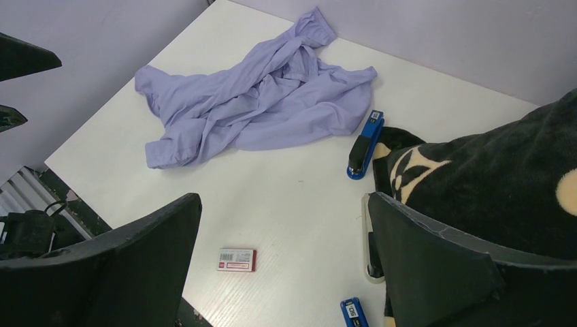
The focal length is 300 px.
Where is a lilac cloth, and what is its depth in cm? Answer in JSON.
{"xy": [285, 100], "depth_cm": 66.0}
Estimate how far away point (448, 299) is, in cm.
7.7
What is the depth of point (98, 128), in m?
0.771
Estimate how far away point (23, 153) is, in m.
0.745
